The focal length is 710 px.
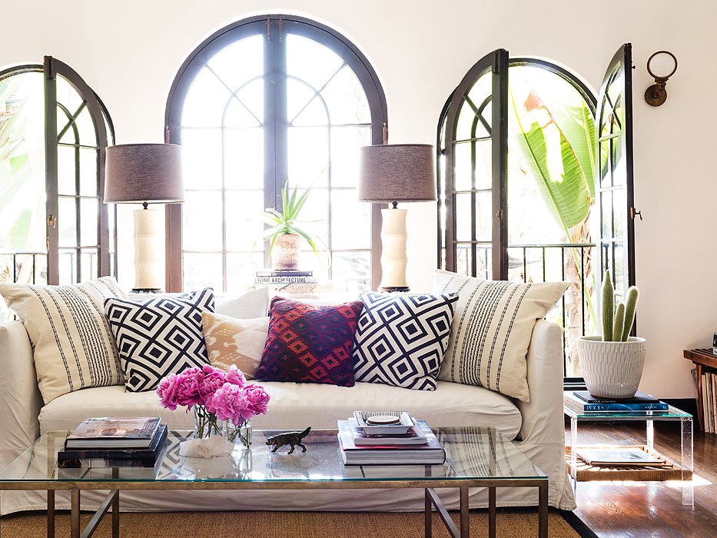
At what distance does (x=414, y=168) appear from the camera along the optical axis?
3.57m

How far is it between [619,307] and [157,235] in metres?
2.36

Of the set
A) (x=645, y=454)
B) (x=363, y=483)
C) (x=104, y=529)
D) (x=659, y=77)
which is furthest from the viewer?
(x=659, y=77)

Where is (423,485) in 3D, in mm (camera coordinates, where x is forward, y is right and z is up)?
(1807, 166, -550)

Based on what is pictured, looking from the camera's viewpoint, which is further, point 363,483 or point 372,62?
point 372,62

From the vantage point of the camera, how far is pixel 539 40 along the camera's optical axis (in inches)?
171

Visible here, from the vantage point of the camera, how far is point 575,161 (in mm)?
5270

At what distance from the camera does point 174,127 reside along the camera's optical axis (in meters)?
4.55

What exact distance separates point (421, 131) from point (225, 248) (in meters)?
1.51

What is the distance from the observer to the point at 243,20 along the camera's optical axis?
178 inches

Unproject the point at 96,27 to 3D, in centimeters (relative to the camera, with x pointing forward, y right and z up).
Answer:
(438, -163, 150)

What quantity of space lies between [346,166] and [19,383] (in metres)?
2.73

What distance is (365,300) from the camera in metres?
3.22

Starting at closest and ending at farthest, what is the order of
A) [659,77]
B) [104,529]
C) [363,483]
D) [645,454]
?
1. [363,483]
2. [104,529]
3. [645,454]
4. [659,77]

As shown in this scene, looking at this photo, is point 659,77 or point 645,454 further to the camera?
point 659,77

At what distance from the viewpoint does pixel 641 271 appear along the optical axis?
4.24 metres

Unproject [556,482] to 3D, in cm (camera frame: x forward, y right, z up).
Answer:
(272, 76, -81)

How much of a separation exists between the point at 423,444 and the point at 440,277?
1.60m

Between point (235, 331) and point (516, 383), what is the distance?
1.21m

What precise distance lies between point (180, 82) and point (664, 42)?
2979 mm

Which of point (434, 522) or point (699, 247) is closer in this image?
point (434, 522)

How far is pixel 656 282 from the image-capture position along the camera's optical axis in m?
4.24

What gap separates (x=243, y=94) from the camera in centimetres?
472
